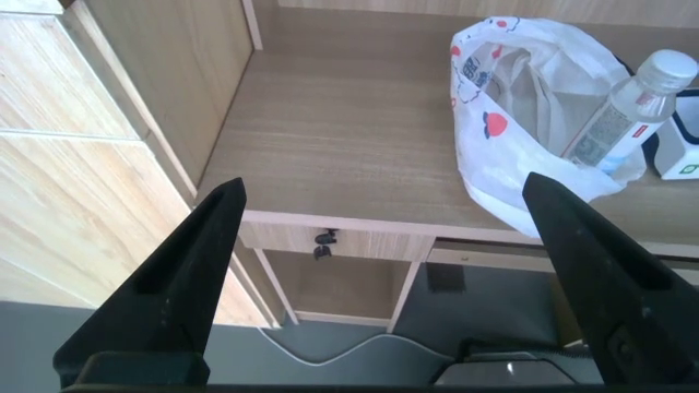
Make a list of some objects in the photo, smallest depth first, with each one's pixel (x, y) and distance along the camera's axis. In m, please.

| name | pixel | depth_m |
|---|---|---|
| clear plastic bottle | [635, 108] | 0.341 |
| white plastic bag | [522, 90] | 0.574 |

